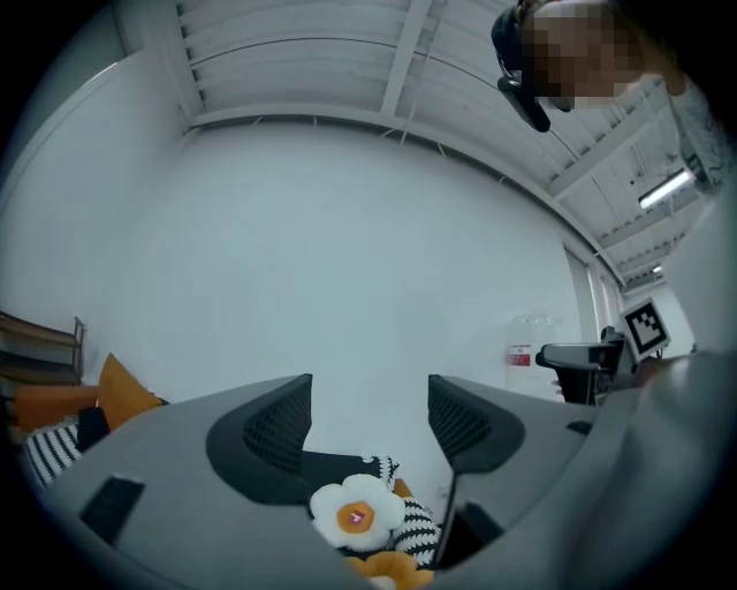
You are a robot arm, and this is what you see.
Prompt: What depth does the camera see pixel 286,240 at? Measure in cm.
Response: About 75.5 centimetres from the camera.

Prompt: How far from the camera would you say pixel 420,174 is? Measure in cm.
Response: I'd say 105.9 centimetres.

Prompt: What's the depth of pixel 214,266 in this frame? Measure in cm.
Response: It's about 65.3 centimetres away.

Prompt: Looking at this photo, what's the depth of pixel 420,380? Measure in cm.
Response: Looks like 69.6 centimetres.

Prompt: Let me know the depth of pixel 362,312. Measure in cm.
Response: 73.4 centimetres from the camera.

